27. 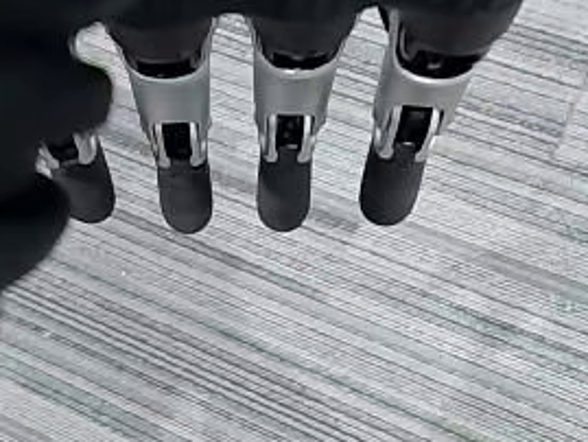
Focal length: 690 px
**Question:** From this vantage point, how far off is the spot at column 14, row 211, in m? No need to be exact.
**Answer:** Its depth is about 0.06 m.

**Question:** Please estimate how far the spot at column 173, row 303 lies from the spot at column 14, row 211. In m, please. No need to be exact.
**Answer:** Somewhere around 0.56 m.

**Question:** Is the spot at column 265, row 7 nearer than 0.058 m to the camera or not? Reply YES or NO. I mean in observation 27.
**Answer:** NO

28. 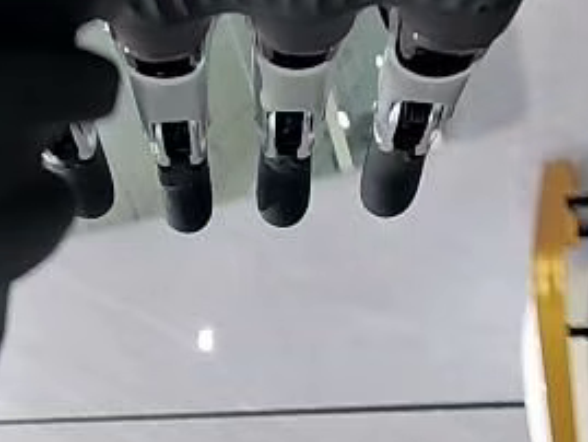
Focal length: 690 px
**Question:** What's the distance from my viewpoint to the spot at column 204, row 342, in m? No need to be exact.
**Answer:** Maybe 0.69 m.

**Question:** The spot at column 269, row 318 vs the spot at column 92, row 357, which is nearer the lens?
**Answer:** Looks like the spot at column 269, row 318.

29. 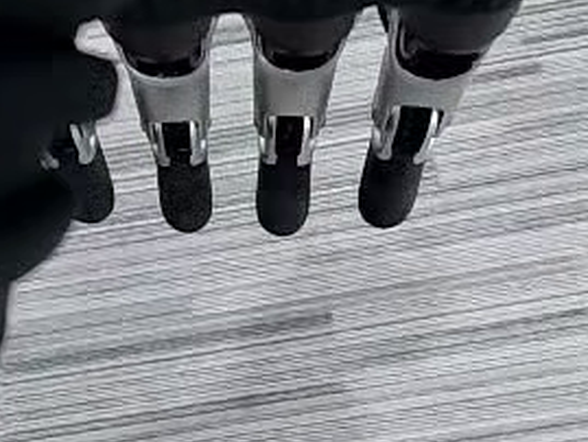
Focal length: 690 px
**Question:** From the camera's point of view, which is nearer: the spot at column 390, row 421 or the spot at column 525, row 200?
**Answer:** The spot at column 390, row 421, I think.

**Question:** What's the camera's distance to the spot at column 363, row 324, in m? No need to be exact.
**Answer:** 0.64 m from the camera.

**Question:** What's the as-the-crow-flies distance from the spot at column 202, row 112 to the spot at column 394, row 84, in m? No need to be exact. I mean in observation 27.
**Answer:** Roughly 0.05 m.

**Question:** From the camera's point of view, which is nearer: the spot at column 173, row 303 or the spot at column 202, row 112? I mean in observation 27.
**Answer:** Looks like the spot at column 202, row 112.

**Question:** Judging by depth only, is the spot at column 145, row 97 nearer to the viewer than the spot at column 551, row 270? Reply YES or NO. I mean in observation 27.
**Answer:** YES

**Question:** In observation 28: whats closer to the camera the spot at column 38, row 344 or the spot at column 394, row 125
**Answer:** The spot at column 394, row 125, by the look of it.

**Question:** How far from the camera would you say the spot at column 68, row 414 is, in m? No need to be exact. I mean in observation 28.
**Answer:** About 0.76 m from the camera.

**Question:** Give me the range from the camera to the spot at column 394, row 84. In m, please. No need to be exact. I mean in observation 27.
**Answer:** Roughly 0.15 m from the viewpoint.

